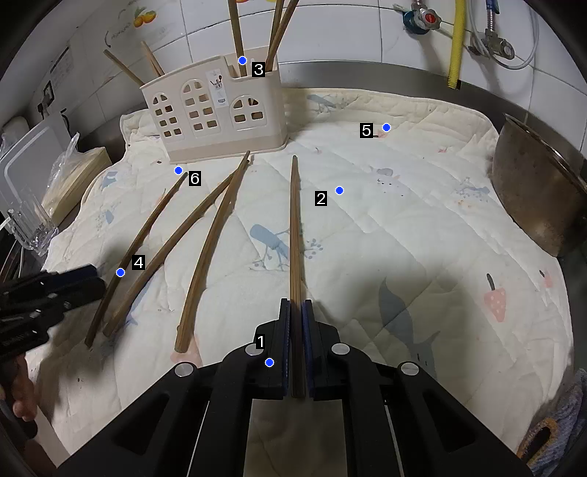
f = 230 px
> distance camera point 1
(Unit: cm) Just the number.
7.2
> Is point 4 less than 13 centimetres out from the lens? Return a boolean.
false
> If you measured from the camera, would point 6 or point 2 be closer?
point 2
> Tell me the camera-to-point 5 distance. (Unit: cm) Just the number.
28.7
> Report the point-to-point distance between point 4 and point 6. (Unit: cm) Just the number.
18.0
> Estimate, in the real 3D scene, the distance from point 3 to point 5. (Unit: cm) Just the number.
22.7
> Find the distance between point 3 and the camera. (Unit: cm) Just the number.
17.7
